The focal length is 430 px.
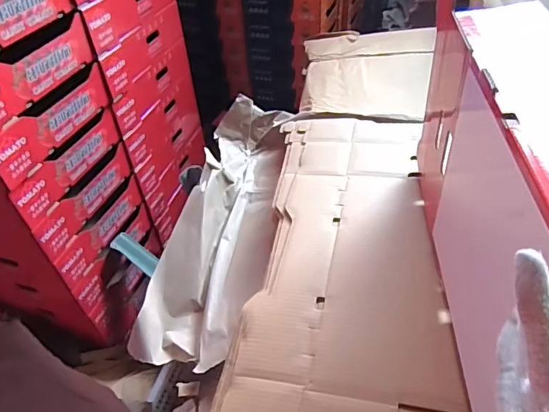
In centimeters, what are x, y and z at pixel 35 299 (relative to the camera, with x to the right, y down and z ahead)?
(-60.4, 23.7, 112.2)

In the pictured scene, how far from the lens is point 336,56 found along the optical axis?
4.181 feet

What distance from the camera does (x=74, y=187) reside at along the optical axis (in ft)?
3.136

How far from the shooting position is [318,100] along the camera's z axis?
1.119 meters

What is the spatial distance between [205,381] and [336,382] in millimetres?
252

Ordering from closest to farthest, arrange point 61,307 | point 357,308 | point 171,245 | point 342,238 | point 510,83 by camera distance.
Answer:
1. point 510,83
2. point 357,308
3. point 342,238
4. point 171,245
5. point 61,307

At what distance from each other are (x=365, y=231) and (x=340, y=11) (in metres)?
1.393

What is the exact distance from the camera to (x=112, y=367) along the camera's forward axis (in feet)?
3.891

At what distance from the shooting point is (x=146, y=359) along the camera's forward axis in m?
0.709

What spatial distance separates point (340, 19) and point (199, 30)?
0.585 m

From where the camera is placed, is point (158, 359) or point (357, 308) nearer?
point (357, 308)

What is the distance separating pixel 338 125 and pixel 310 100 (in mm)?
260

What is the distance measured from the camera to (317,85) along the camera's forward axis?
1.171 m

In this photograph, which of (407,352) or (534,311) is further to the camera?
(407,352)

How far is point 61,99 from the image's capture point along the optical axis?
86.5 cm

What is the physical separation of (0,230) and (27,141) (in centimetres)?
25.7

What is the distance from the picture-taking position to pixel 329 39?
1362 millimetres

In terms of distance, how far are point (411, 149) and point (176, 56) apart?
0.758 metres

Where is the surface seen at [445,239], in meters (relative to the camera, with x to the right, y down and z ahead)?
(0.227, 0.045, 0.566)

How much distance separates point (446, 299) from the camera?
1.826ft

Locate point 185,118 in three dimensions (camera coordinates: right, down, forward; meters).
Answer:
(-0.277, -0.273, 1.364)

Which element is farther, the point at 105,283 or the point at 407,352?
the point at 105,283

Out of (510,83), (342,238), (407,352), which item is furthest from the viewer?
(342,238)
